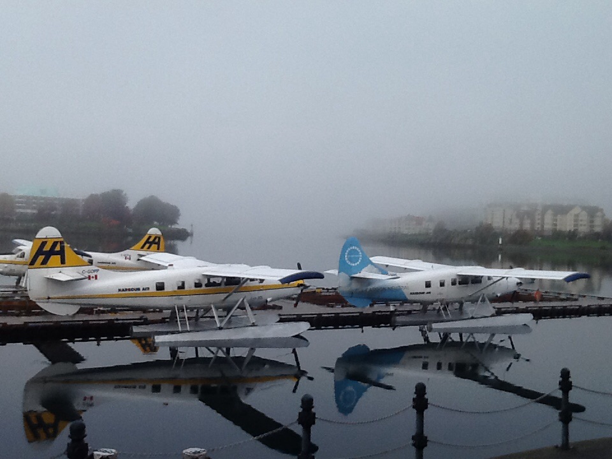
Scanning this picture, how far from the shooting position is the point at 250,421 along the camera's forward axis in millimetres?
12156

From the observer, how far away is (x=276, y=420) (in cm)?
1221

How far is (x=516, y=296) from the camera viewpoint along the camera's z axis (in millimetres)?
29641

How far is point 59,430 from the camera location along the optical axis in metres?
11.2

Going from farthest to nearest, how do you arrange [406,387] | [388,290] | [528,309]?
1. [528,309]
2. [388,290]
3. [406,387]

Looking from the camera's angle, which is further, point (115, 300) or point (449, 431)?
point (115, 300)

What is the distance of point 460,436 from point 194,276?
8.57 metres

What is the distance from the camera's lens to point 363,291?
1973cm

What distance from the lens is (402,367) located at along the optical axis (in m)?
17.5

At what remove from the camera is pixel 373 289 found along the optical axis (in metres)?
19.7

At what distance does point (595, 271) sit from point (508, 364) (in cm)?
6246

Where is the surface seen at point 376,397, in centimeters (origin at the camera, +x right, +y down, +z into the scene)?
(179, 428, 1451)

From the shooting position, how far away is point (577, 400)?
14.6 metres

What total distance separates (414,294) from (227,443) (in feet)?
35.9

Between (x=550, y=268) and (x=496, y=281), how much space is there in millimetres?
52388

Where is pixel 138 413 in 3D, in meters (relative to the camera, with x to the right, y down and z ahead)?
(-3.63, 3.97, 12.30)

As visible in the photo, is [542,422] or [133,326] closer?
[542,422]

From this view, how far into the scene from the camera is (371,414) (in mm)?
13227

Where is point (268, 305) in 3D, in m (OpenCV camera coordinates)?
(-1.55, 3.13, 23.62)

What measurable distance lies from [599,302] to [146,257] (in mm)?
22720

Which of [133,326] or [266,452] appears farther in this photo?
[133,326]

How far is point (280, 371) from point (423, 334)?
787 centimetres

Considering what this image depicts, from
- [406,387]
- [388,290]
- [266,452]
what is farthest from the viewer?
[388,290]
